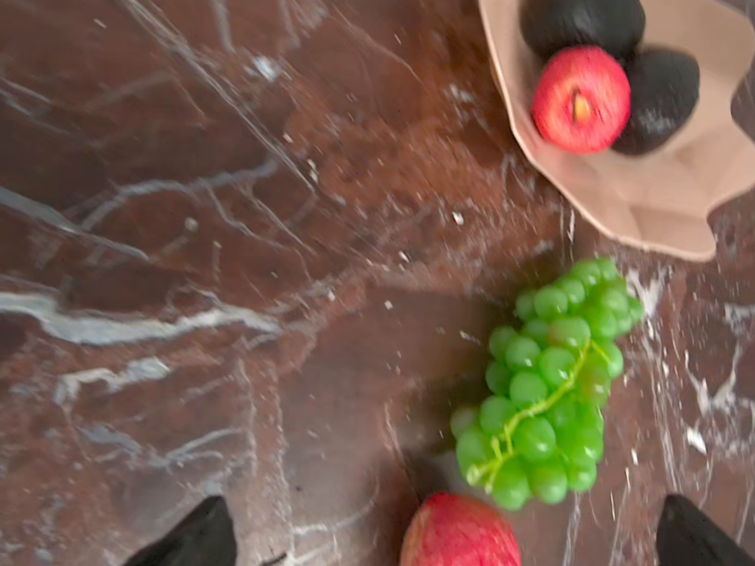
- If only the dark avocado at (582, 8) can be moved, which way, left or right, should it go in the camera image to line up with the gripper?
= left
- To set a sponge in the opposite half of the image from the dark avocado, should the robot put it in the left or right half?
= left
